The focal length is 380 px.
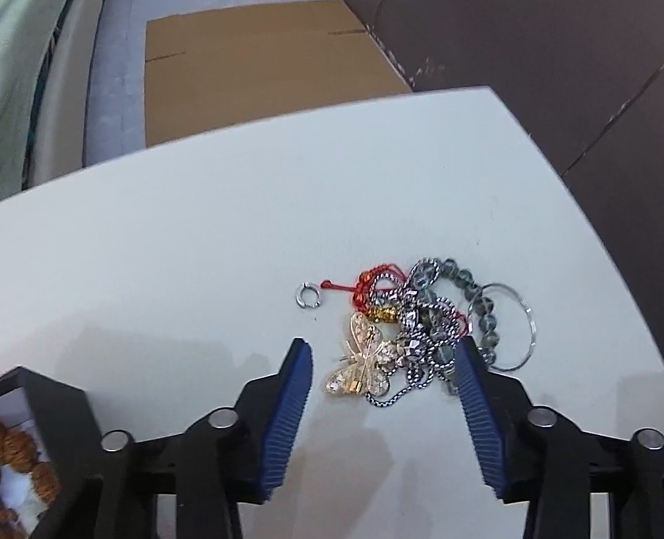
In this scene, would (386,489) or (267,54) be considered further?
(267,54)

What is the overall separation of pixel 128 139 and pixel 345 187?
0.741 m

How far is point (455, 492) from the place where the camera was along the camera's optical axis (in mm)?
156

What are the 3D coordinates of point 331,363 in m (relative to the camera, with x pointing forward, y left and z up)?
(0.177, 0.001, -0.045)

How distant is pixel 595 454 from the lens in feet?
0.201

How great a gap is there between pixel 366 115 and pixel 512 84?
1.860 feet

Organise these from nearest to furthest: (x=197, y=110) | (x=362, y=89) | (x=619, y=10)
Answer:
1. (x=619, y=10)
2. (x=197, y=110)
3. (x=362, y=89)

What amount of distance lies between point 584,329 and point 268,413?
0.211 meters

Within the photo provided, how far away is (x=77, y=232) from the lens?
178mm

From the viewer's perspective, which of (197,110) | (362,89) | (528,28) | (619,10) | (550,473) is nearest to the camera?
(550,473)

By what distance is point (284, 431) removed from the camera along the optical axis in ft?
0.281

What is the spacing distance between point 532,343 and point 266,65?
3.123 ft

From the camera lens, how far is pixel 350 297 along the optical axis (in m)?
0.192

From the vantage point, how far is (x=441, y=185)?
9.03 inches

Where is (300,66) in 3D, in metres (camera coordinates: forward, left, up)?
(0.904, 0.098, 0.533)

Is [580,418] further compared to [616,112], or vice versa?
[616,112]

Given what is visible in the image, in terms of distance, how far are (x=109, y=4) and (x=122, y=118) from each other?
2.302 ft

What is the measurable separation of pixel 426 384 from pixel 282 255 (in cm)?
9.7

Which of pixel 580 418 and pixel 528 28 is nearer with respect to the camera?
pixel 580 418

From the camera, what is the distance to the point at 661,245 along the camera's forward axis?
17.07 inches

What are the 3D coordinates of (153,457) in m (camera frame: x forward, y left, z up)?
(0.072, 0.042, -0.042)

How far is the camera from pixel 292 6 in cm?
103.6

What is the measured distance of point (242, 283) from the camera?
0.608 ft
